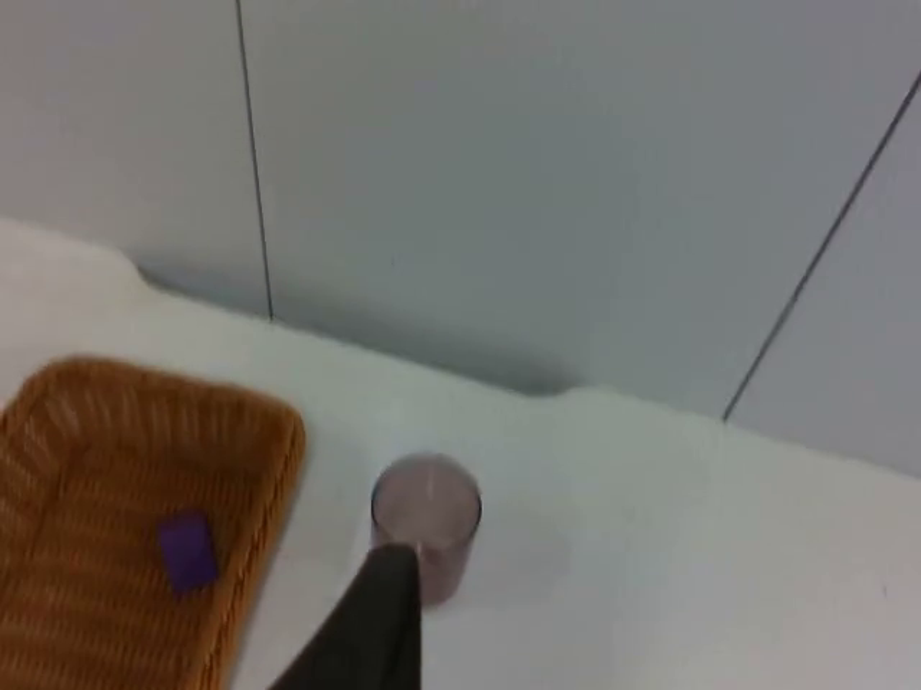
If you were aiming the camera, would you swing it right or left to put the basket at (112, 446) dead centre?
left
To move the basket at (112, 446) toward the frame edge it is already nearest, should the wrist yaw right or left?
right
